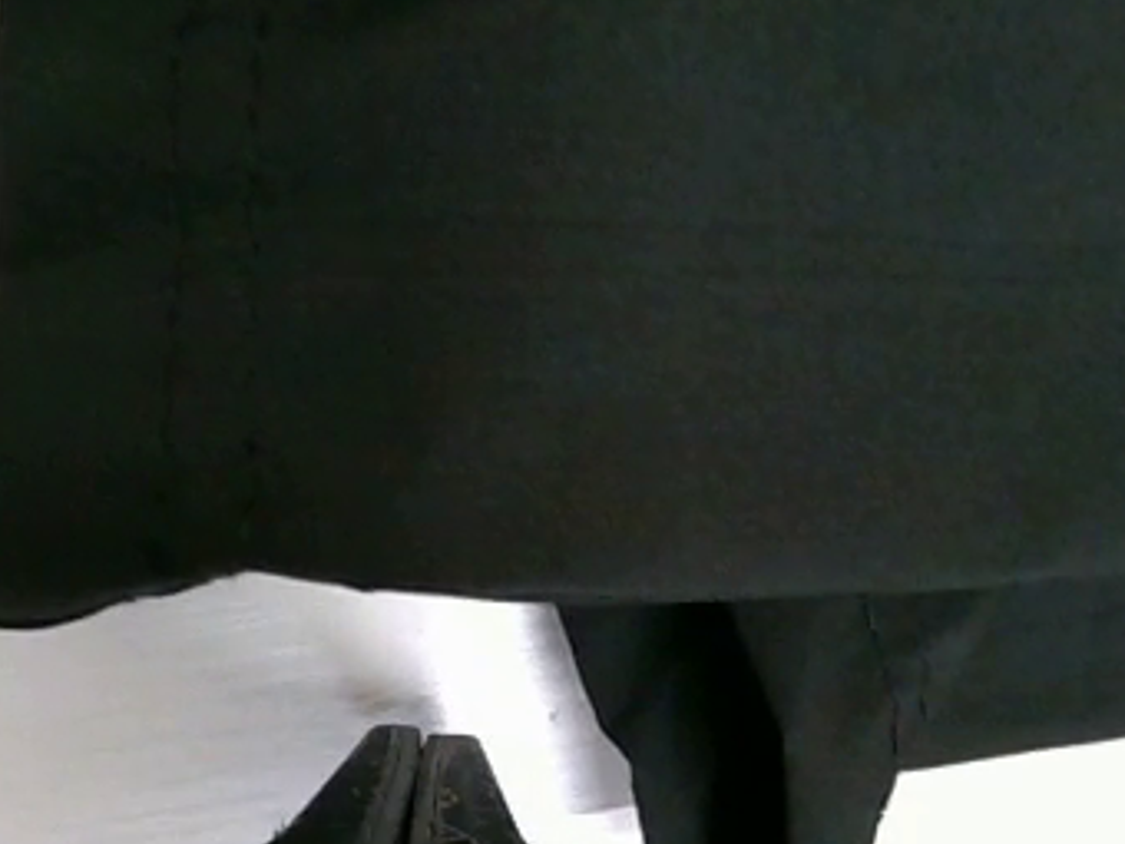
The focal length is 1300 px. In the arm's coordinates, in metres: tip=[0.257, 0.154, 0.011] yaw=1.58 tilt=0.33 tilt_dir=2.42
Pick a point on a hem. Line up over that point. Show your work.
Hem: pixel (97, 206)
Spot straight below the gripper: (413, 731)
Gap right in the picture ≈ -0.024 m
Gap up in the picture ≈ 0.069 m
Picture right, in the arm's axes = (cos(yaw), sin(yaw)) = (cos(1.58), sin(1.58)) = (-0.009, 1.000)
Picture up, in the arm's axes = (-sin(yaw), cos(yaw)) = (-1.000, -0.009)
Move = gap right · picture right + gap up · picture up = -0.024 · (-0.009, 1.000) + 0.069 · (-1.000, -0.009) = (-0.069, -0.025) m
Goal = tip + move = (0.257, 0.154) + (-0.069, -0.025) = (0.188, 0.129) m
Distance to move = √((-0.069)² + (-0.025)²) = 0.073 m
Lined up already (within 0.02 m)? 0.073 ≥ 0.02, so no
